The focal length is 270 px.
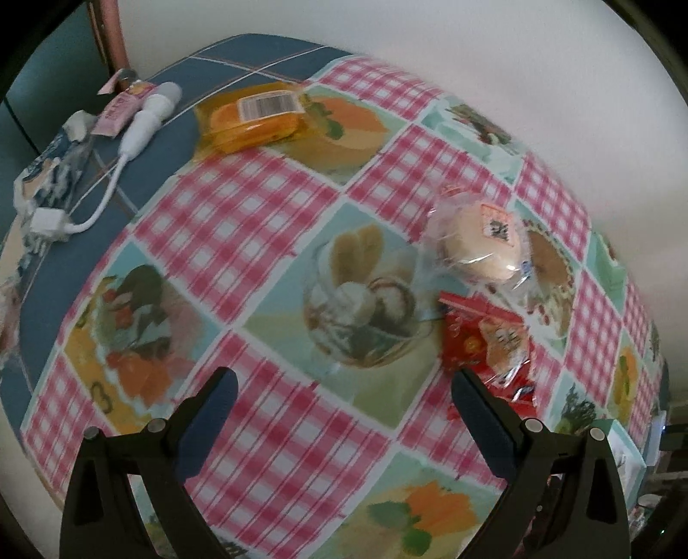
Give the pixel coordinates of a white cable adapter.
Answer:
(141,115)

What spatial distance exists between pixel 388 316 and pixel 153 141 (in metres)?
0.280

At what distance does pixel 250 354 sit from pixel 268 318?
0.024 m

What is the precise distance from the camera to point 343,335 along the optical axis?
0.512ft

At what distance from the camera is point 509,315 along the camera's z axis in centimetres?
16.0

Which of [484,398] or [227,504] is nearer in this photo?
[484,398]

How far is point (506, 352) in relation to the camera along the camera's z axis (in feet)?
0.402

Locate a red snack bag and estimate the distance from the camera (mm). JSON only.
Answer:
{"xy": [488, 343], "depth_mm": 132}

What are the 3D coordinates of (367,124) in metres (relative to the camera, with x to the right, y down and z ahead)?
(0.023, -0.161, 0.211)

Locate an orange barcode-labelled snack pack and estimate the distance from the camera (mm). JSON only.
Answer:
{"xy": [251, 115], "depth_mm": 156}

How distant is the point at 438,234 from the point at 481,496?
0.635 feet

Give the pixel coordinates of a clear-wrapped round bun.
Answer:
[479, 244]

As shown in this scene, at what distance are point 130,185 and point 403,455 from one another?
12.00 inches

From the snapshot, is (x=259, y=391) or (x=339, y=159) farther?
(x=339, y=159)

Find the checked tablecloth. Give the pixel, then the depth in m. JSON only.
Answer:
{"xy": [240, 223], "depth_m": 0.168}

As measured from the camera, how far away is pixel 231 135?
16.3cm

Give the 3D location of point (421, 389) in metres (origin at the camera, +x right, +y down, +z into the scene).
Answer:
(0.049, 0.059, 0.152)

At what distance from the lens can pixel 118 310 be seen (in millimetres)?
137

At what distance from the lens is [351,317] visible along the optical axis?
0.160 metres

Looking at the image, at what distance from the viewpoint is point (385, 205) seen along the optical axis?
187 mm

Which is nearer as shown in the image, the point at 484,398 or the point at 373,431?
the point at 484,398

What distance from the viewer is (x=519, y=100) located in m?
0.207
